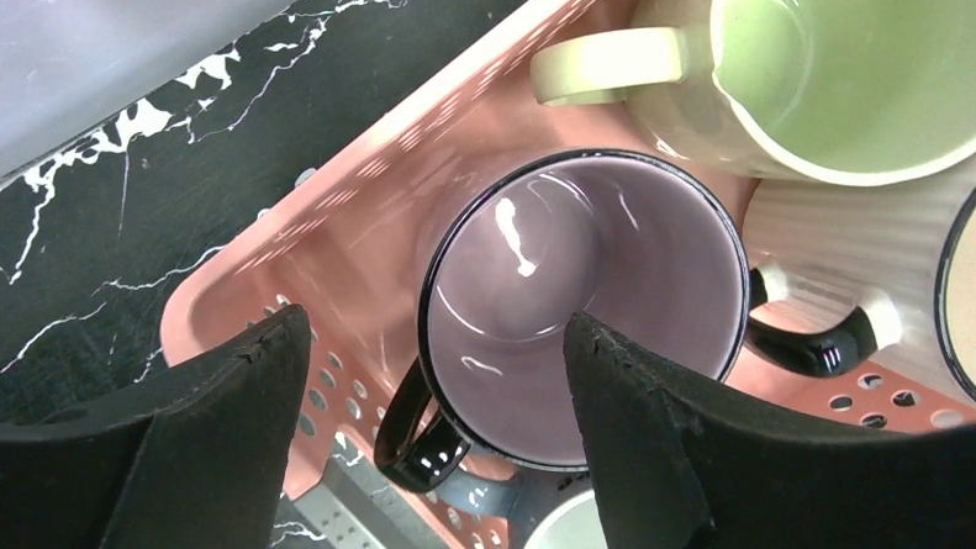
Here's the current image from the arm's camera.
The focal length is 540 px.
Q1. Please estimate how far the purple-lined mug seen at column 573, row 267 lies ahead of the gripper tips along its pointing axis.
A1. Roughly 6 centimetres ahead of the tips.

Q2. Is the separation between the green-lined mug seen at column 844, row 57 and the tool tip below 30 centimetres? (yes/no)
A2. Yes

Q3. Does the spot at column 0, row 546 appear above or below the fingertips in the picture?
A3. In the picture, the spot at column 0, row 546 is below the fingertips.

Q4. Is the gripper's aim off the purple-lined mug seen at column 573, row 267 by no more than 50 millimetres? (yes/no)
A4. No

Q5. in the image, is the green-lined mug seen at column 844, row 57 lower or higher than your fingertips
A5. In the image, the green-lined mug seen at column 844, row 57 appears higher than the fingertips.

